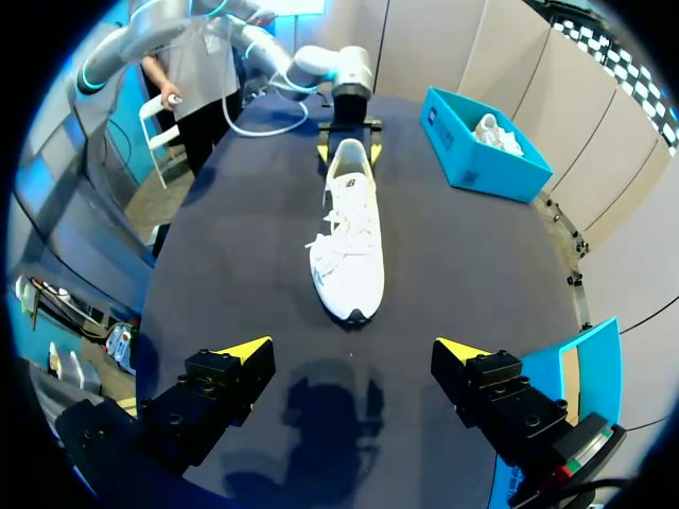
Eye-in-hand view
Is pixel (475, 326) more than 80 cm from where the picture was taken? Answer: No.
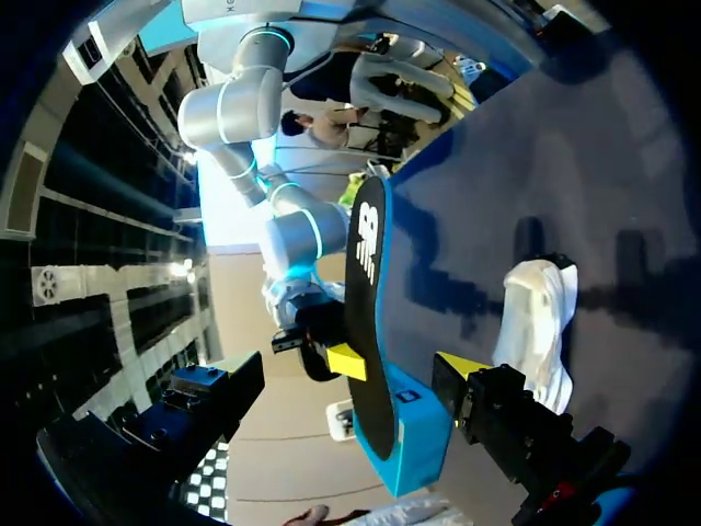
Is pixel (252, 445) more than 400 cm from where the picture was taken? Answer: No.
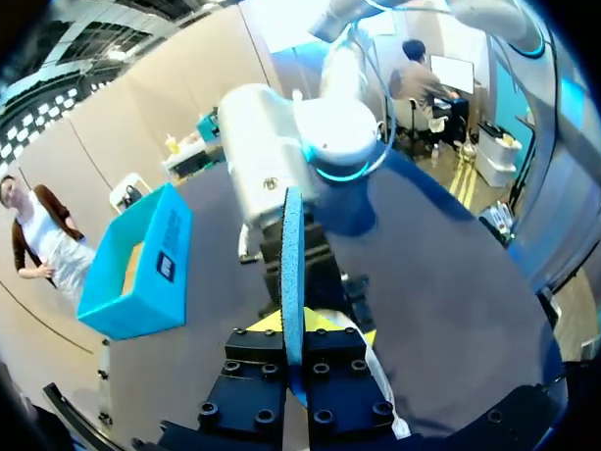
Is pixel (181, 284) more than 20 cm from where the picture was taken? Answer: Yes.
